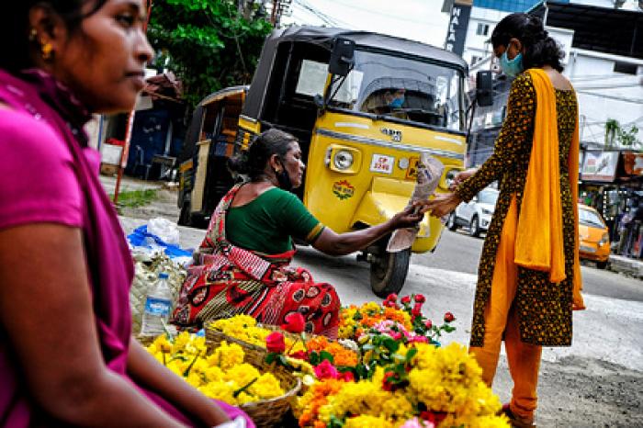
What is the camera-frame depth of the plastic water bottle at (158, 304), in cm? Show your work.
Edges: (163, 272), (152, 337)
Actual span across the view ~ 38.7 cm
Span in the image = sqrt((163 - 152)**2 + (337 - 272)**2) = 66 px
Focal length ~ 700 px
Depth = focal length * actual span / span in the image = 700 * 38.7 / 66 = 410.5 cm
